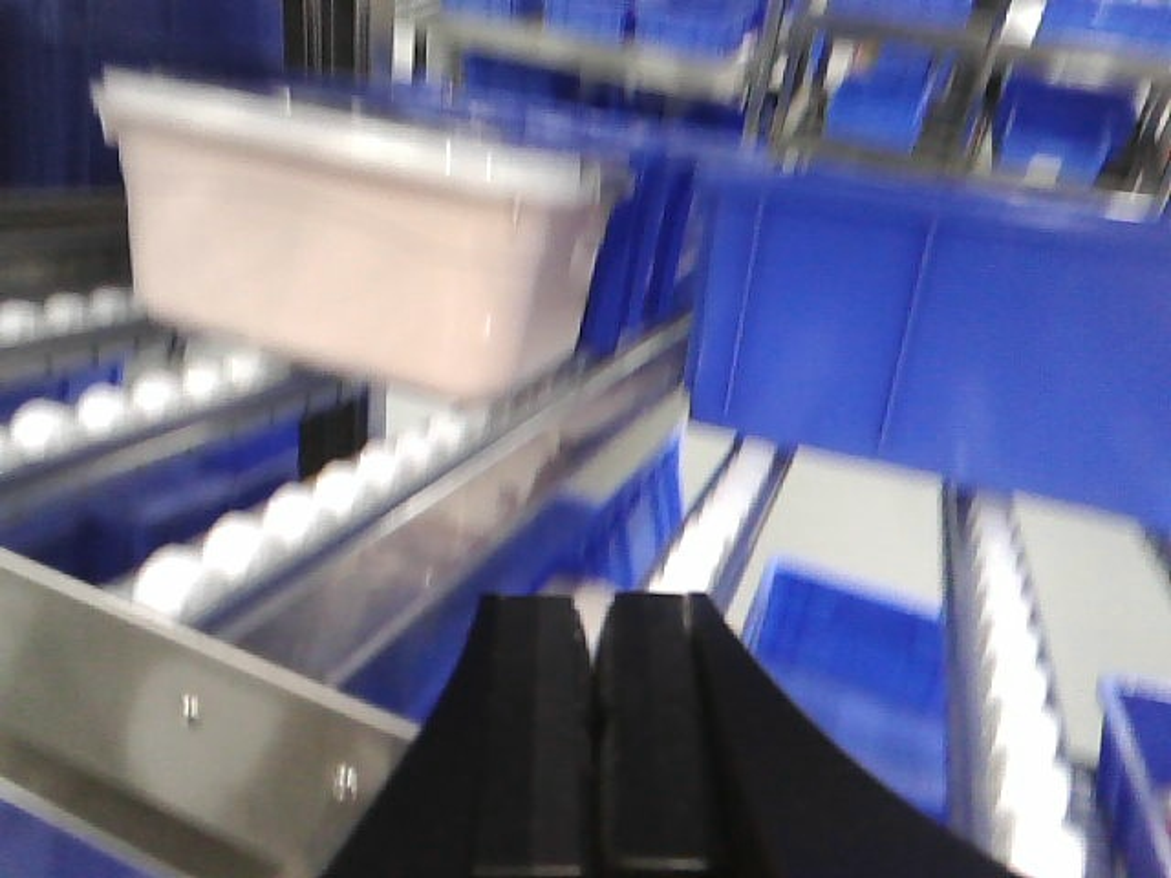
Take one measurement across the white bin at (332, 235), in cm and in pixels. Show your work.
True span ≈ 30.1 cm
Edge pixels: (125, 186), (586, 295)
Span in pixels = sqrt((586 - 125)^2 + (295 - 186)^2) = 474 px
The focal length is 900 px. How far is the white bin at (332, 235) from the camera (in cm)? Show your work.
Depth = focal length * true span / span in pixels = 900 * 30.1 / 474 = 57.2 cm
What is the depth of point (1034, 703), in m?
0.371
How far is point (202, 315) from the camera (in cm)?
59.0
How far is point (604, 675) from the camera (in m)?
0.096
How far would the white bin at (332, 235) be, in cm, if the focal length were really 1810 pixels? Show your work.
Depth = focal length * true span / span in pixels = 1810 * 30.1 / 474 = 114.9 cm
